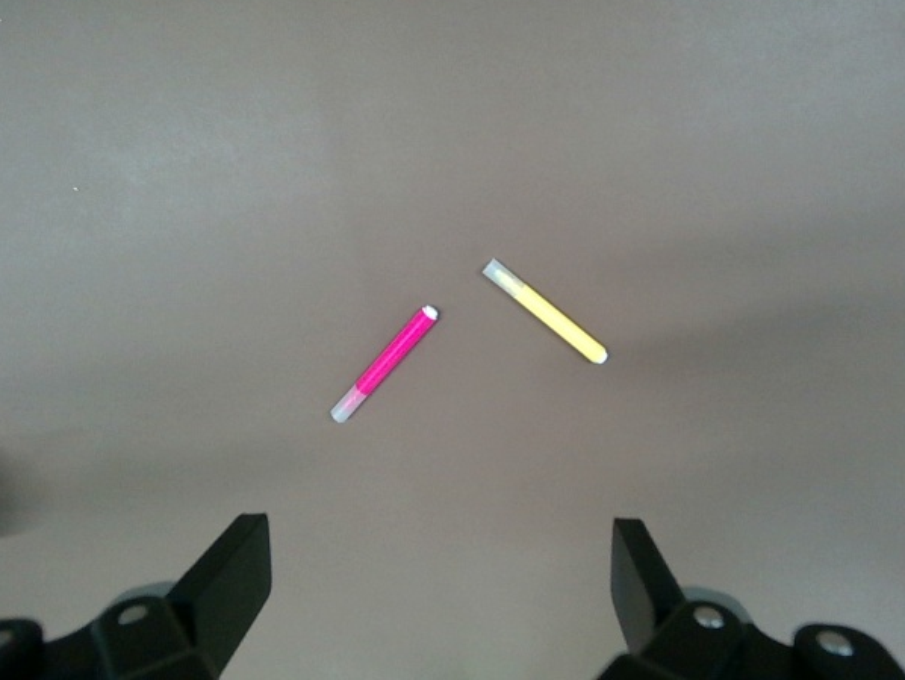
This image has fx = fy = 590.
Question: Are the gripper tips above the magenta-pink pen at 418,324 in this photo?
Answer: No.

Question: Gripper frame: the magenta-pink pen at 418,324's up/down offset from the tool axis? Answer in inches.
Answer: Around 0.6 in up, I think.

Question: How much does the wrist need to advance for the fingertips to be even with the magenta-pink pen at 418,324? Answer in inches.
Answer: About 13.8 in, forward only.

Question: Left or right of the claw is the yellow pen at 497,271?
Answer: For the yellow pen at 497,271, it's right.

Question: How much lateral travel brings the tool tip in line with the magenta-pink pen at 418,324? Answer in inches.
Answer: Best guess: 1.7 in to the left.

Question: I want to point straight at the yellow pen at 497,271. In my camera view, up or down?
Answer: Up in the wrist-cam view.

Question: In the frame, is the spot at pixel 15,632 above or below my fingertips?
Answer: The spot at pixel 15,632 appears below the fingertips in the frame.

